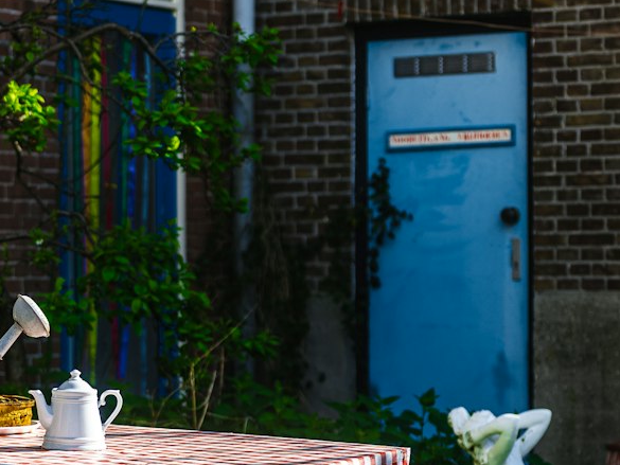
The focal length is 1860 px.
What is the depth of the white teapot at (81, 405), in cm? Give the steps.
Opposite edges: (32, 397), (122, 397)
Real size ≈ 22.4 cm
Size in the image = 122 - 32 = 90 px
Distance from the camera = focal length * real size / size in the image = 1860 * 22.4 / 90 = 462.9 cm
